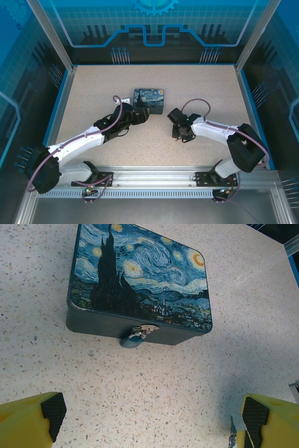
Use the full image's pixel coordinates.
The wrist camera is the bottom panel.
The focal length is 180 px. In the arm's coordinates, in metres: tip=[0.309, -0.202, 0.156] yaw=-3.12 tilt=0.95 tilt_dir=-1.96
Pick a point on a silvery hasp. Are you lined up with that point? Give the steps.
Silvery hasp: pixel (145, 329)
Spot straight below the gripper: (92, 403)
Gap right in the image ≈ 0.039 m
Gap up in the image ≈ 0.080 m
Image right, in the arm's axes = (cos(yaw), sin(yaw)) = (cos(-3.12), sin(-3.12)) = (-1.000, -0.022)
Image up, in the arm's axes = (-sin(yaw), cos(yaw)) = (0.022, -1.000)
Move = gap right · image right + gap up · image up = 0.039 · (-1.000, -0.022) + 0.080 · (0.022, -1.000) = (-0.037, -0.081) m
Target = tip + move = (0.309, -0.202) + (-0.037, -0.081) = (0.272, -0.283) m
Distance to move = √((-0.037)² + (-0.081)²) = 0.089 m
Lined up (within 0.02 m)? 0.089 ≥ 0.02, so no
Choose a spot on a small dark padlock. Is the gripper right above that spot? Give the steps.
Small dark padlock: pixel (131, 339)
Spot straight below the gripper: (92, 403)
Gap right in the image ≈ 0.033 m
Gap up in the image ≈ 0.076 m
Image right, in the arm's axes = (cos(yaw), sin(yaw)) = (cos(-3.12), sin(-3.12)) = (-1.000, -0.022)
Image up, in the arm's axes = (-sin(yaw), cos(yaw)) = (0.022, -1.000)
Move = gap right · image right + gap up · image up = 0.033 · (-1.000, -0.022) + 0.076 · (0.022, -1.000) = (-0.031, -0.077) m
Target = tip + move = (0.309, -0.202) + (-0.031, -0.077) = (0.278, -0.279) m
Distance to move = √((-0.031)² + (-0.077)²) = 0.083 m
Lined up (within 0.02 m)? 0.083 ≥ 0.02, so no
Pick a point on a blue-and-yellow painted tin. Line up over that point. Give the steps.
Blue-and-yellow painted tin: pixel (140, 275)
Spot straight below the gripper: (92, 403)
Gap right in the image ≈ 0.021 m
Gap up in the image ≈ 0.136 m
Image right, in the arm's axes = (cos(yaw), sin(yaw)) = (cos(-3.12), sin(-3.12)) = (-1.000, -0.022)
Image up, in the arm's axes = (-sin(yaw), cos(yaw)) = (0.022, -1.000)
Move = gap right · image right + gap up · image up = 0.021 · (-1.000, -0.022) + 0.136 · (0.022, -1.000) = (-0.018, -0.136) m
Target = tip + move = (0.309, -0.202) + (-0.018, -0.136) = (0.291, -0.338) m
Distance to move = √((-0.018)² + (-0.136)²) = 0.137 m
Lined up already (within 0.02 m)? 0.137 ≥ 0.02, so no
